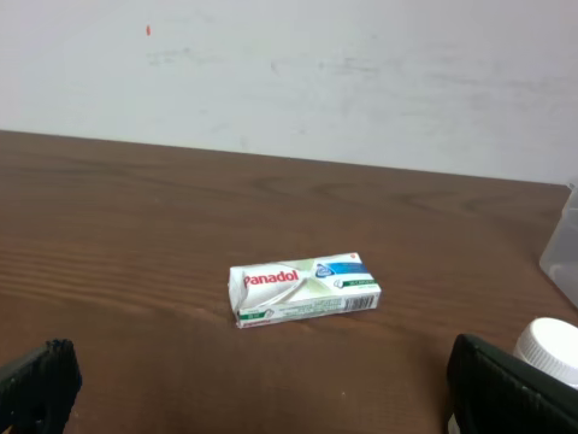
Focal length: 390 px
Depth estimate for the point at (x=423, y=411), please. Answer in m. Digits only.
0.274
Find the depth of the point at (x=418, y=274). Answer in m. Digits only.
0.405
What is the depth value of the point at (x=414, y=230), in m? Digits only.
0.475
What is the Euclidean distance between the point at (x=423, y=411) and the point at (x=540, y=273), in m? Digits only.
0.245
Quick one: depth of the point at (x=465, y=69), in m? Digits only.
0.543
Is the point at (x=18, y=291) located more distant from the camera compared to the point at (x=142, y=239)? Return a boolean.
False
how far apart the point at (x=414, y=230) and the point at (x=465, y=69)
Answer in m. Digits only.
0.241
